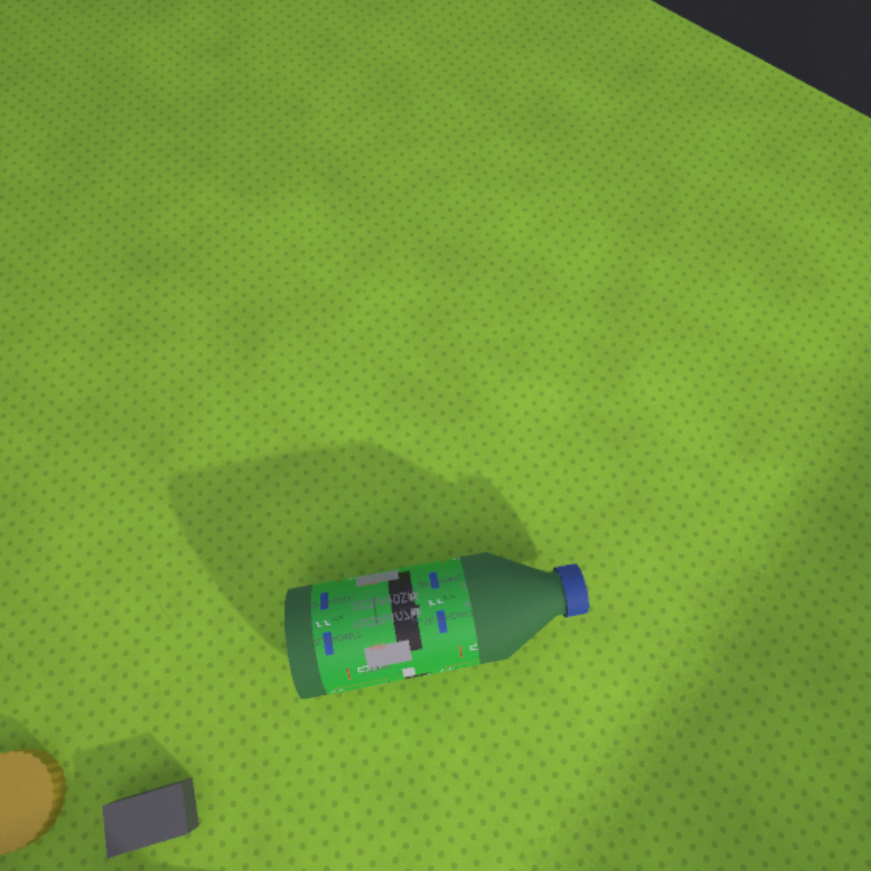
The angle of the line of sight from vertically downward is 19 deg.
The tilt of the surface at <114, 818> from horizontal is 0 deg.
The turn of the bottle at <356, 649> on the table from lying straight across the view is 11 deg.
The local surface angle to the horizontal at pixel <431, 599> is 14 deg.
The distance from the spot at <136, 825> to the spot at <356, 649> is 6.3 in.
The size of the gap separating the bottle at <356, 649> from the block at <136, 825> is 3.3 in.
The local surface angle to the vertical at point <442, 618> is 83 deg.
